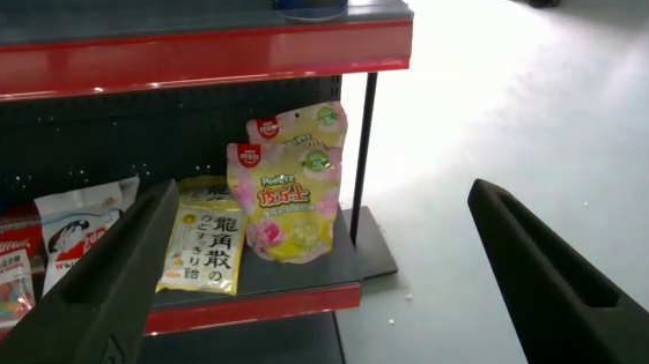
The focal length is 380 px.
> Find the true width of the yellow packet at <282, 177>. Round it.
About 15 centimeters.
